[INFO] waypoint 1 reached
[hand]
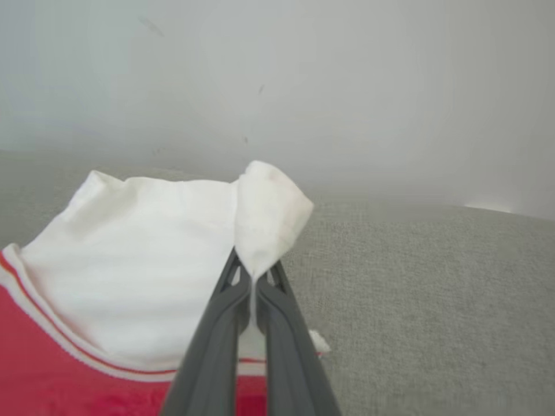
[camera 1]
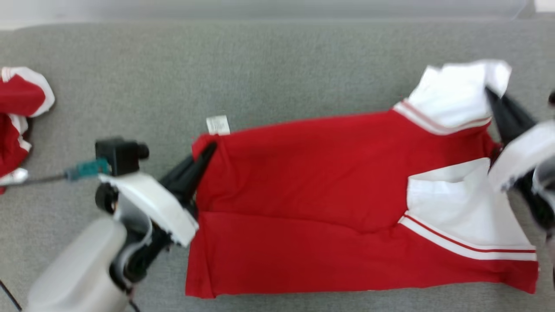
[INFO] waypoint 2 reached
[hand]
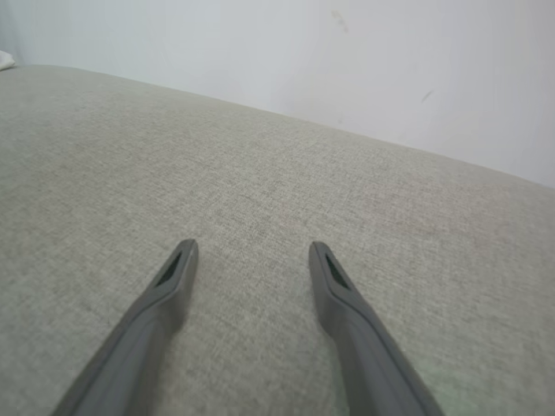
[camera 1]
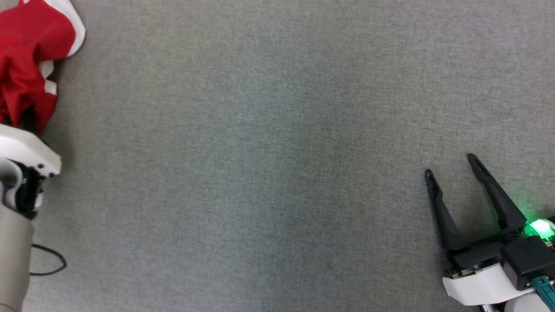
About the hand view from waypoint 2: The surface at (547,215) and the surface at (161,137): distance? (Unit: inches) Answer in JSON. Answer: {"result_in": 9.4}
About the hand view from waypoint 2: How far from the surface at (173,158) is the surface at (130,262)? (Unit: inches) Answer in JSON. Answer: {"result_in": 3.3}
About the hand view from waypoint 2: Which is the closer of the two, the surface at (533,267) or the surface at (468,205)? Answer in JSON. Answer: {"result": "surface at (533,267)"}
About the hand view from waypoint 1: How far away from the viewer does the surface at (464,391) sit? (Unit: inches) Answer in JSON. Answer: {"result_in": 6.6}
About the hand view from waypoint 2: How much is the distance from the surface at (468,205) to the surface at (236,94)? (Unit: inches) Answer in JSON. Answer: {"result_in": 20.2}
